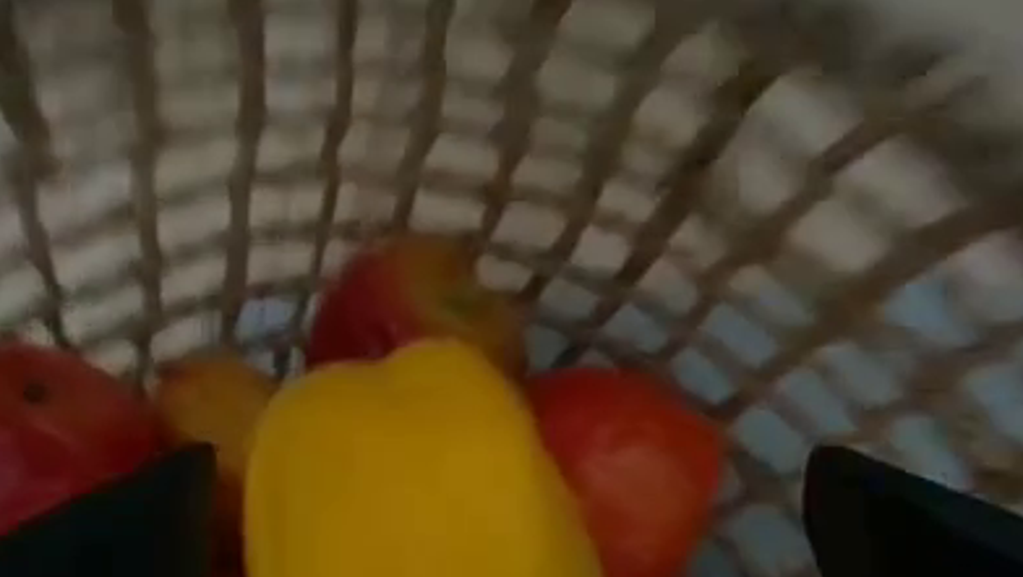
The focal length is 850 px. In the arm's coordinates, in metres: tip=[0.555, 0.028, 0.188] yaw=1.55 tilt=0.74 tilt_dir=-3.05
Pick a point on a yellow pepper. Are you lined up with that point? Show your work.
Yellow pepper: pixel (411, 531)
Where the gripper would land if lowered straight down: (535, 545)
Error right in the image ≈ -0.022 m
Error up in the image ≈ 0.002 m
Image right, in the arm's axes = (cos(yaw), sin(yaw)) = (cos(1.55), sin(1.55)) = (0.021, 1.000)
Image up, in the arm's axes = (-sin(yaw), cos(yaw)) = (-1.000, 0.021)
Move = error right × image right + error up × image up = -0.022 × (0.021, 1.000) + 0.002 × (-1.000, 0.021) = (-0.002, -0.022) m
Target = tip + move = (0.555, 0.028) + (-0.002, -0.022) = (0.553, 0.006) m
Distance to move = √((-0.002)² + (-0.022)²) = 0.022 m
Lined up (within 0.02 m)? 0.022 ≥ 0.02, so no
